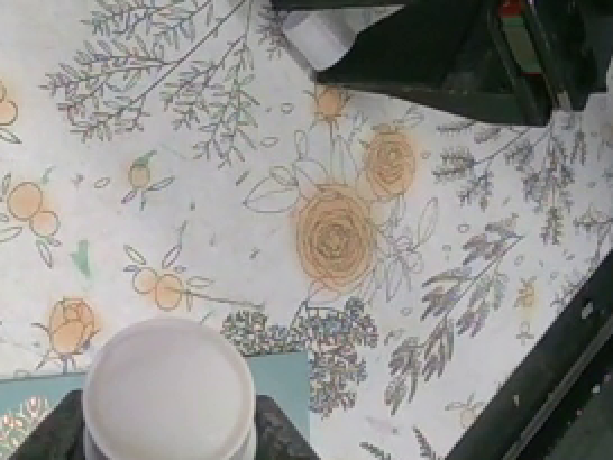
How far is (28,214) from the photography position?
1.012ft

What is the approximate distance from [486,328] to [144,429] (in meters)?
0.348

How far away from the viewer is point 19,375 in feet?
0.996

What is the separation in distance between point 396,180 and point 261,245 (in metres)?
0.072

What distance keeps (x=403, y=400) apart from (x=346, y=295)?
0.172ft

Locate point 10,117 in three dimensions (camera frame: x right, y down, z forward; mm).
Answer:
(-96, -36, 307)

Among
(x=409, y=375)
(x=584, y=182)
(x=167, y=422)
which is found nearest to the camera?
(x=167, y=422)

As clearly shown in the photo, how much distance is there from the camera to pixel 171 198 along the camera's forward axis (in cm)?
34.1

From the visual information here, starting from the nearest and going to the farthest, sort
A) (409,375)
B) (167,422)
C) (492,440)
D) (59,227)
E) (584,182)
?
(167,422) < (59,227) < (409,375) < (492,440) < (584,182)

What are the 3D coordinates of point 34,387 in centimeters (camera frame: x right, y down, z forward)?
(-8.9, 5.1, 30.5)

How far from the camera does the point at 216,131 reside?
35.4 cm

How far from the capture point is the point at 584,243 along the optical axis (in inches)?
18.60

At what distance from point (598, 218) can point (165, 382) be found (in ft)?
1.342

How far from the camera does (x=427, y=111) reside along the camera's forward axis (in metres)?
0.417

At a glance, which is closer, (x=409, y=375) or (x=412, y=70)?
(x=412, y=70)

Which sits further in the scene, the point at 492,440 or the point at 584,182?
the point at 584,182

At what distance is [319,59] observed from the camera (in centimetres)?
38.3

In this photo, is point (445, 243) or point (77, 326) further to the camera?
point (445, 243)

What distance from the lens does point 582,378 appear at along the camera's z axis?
0.479 m

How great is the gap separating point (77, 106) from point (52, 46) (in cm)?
2.1

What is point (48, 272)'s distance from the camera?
0.312 meters

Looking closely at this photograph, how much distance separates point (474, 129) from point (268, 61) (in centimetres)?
10.9

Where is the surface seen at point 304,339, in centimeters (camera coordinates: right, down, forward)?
(-0.2, 4.3, 37.3)
